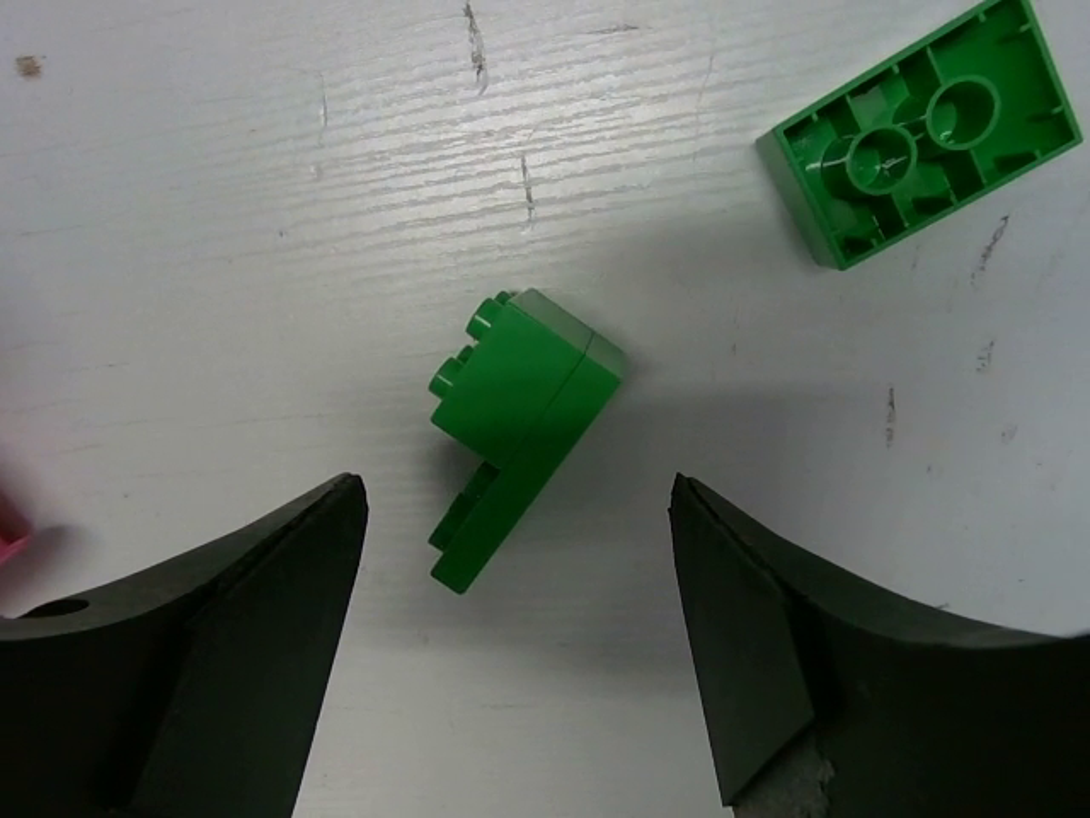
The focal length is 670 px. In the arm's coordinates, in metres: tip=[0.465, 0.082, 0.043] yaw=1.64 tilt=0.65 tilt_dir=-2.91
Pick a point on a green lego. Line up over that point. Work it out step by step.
Green lego: at (963, 111)
Where the gripper would land: (517, 493)
Error right in the image ≈ 0.088 m
Error up in the image ≈ 0.080 m
Image right, in the arm's axes = (cos(yaw), sin(yaw)) = (cos(1.64), sin(1.64)) = (-0.069, 0.998)
Image up, in the arm's axes = (-sin(yaw), cos(yaw)) = (-0.998, -0.069)
Move = error right · image right + error up · image up = 0.088 · (-0.069, 0.998) + 0.080 · (-0.998, -0.069) = (-0.086, 0.082) m
Goal = tip + move = (0.465, 0.082) + (-0.086, 0.082) = (0.379, 0.164) m
Length of the move = √((-0.086)² + 0.082²) = 0.119 m
Lined up before moving (within 0.02 m)? 0.119 ≥ 0.02, so no
